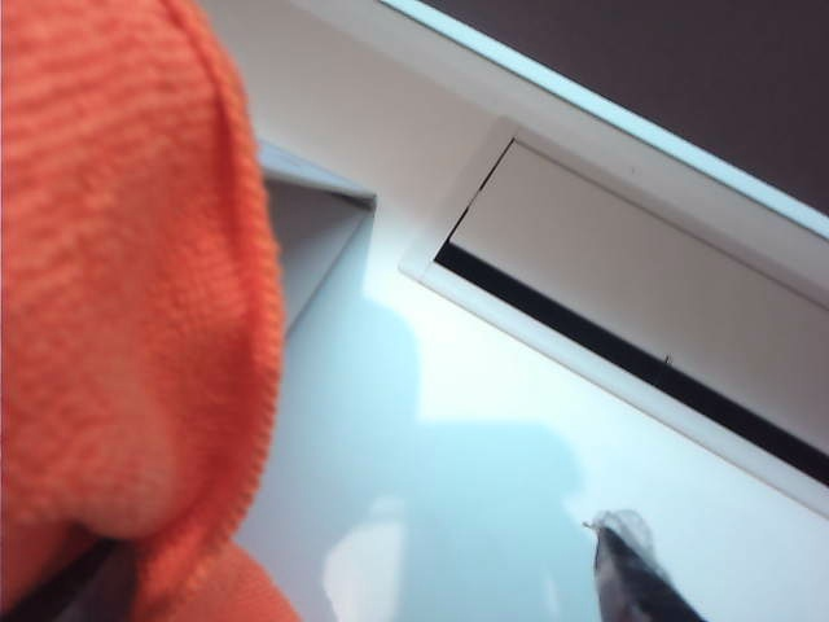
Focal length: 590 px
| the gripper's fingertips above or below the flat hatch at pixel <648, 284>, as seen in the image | below |
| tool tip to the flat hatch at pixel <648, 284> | 0.25 metres |
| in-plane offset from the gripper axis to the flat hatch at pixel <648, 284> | right by 0.12 metres and down by 0.07 metres |
